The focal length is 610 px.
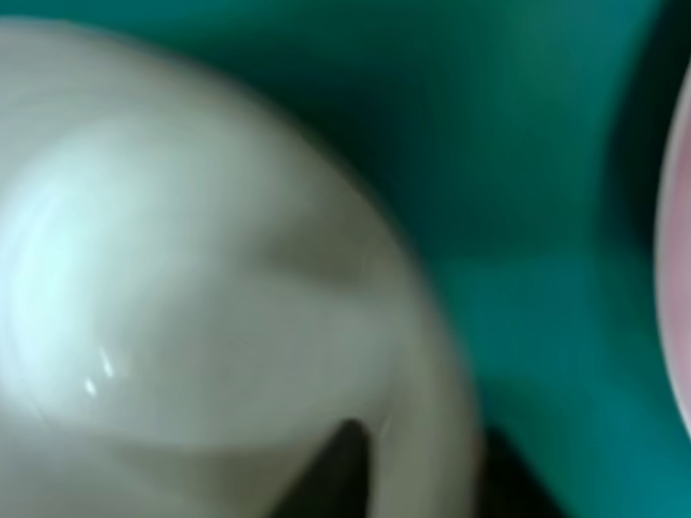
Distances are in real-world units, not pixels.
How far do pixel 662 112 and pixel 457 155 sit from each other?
0.139 feet

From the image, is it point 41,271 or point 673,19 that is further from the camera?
point 41,271

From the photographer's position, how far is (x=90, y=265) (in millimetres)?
136

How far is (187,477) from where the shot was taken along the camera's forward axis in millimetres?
147

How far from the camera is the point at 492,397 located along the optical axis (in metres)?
0.135

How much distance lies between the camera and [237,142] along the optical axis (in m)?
0.124

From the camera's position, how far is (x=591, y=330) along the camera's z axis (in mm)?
128

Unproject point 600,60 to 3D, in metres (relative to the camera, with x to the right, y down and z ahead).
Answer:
(0.050, -0.039, 0.113)

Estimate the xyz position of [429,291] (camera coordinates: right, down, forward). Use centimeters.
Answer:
(1.8, 0.7, 13.0)

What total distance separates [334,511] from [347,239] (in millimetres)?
61

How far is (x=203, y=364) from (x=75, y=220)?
0.040 m

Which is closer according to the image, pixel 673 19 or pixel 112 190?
pixel 673 19

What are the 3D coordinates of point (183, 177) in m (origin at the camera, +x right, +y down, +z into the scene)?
(-0.032, -0.017, 0.128)

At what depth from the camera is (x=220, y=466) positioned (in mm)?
146

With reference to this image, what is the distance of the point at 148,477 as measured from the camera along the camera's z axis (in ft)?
0.480

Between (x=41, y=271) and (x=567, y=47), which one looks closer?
(x=567, y=47)

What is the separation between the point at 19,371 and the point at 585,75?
13.5 centimetres

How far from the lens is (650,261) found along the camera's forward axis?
0.122m

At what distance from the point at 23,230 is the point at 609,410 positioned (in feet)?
0.434

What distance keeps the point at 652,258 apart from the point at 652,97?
3.4 centimetres

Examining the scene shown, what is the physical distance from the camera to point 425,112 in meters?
0.120
